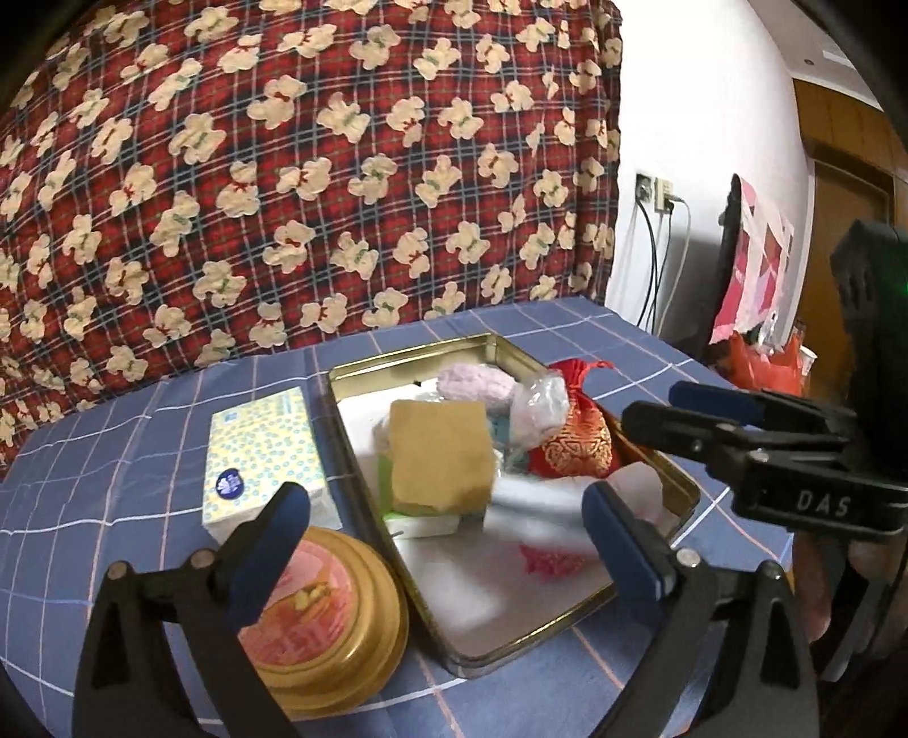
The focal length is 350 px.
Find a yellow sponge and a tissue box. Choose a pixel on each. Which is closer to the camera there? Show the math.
Yellow sponge: pixel (440, 456), depth ~ 18.8 cm
Tissue box: pixel (267, 453), depth ~ 22.1 cm
Depths: 18.8 < 22.1
Closer: yellow sponge
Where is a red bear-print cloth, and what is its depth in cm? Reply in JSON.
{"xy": [284, 170], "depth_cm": 34.7}
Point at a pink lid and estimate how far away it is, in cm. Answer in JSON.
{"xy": [323, 618], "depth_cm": 13.0}
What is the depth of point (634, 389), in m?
0.39
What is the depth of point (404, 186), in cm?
44.5
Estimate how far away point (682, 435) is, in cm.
10.7
